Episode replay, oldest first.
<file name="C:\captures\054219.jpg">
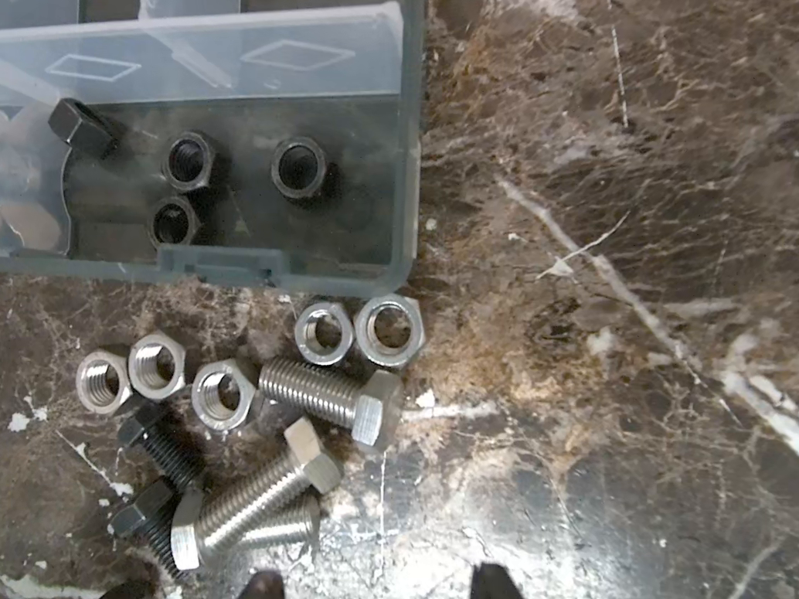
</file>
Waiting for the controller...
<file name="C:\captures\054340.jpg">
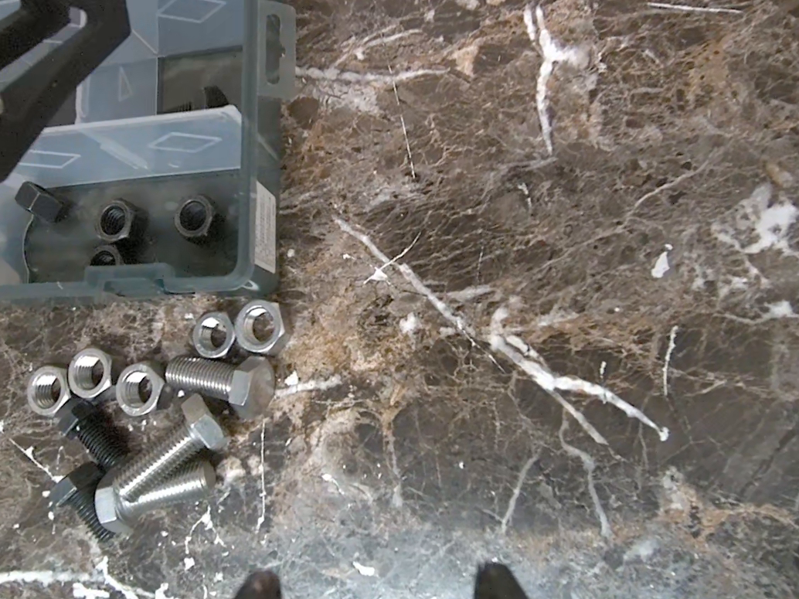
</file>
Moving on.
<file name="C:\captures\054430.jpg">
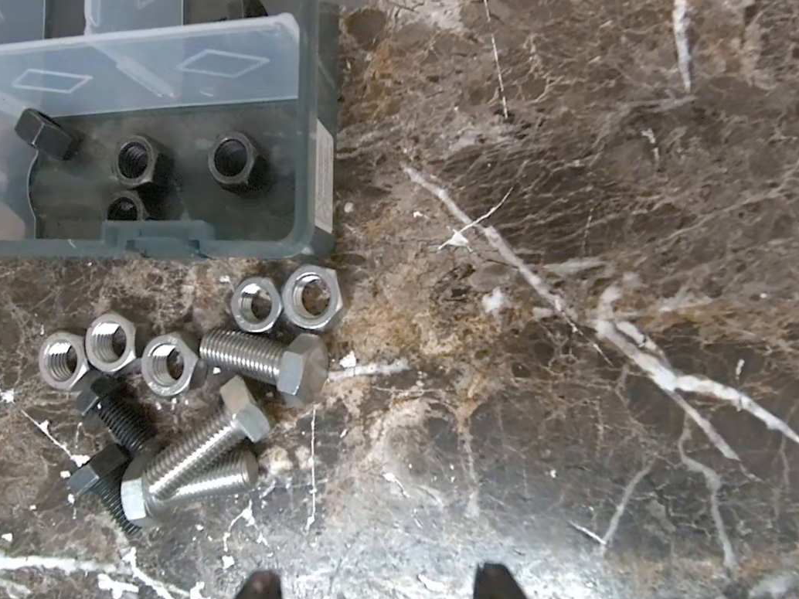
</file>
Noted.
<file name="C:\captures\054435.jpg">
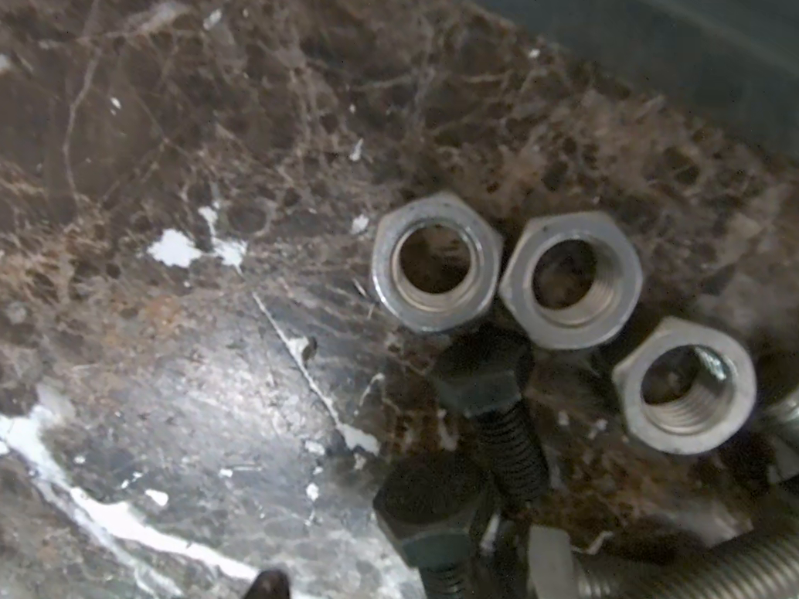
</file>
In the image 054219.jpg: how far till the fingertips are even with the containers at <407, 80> 85 millimetres ahead.
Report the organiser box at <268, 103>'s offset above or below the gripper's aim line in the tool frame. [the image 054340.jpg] Jog 54 millimetres up.
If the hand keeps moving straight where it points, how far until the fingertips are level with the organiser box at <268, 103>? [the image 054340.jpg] 192 millimetres.
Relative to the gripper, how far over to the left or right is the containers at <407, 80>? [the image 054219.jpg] Something like 9 millimetres right.
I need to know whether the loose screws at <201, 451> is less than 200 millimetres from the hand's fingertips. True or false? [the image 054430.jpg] true
